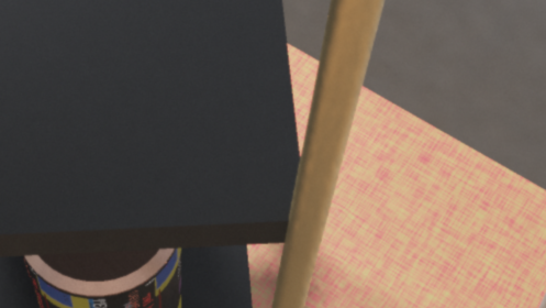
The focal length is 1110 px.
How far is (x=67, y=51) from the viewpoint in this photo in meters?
0.361

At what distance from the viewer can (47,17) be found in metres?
0.367

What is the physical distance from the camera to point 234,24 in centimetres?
37.1

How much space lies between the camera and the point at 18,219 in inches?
13.04

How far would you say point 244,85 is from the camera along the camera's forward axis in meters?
0.360

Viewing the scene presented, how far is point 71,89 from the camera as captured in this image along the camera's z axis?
35.4 cm
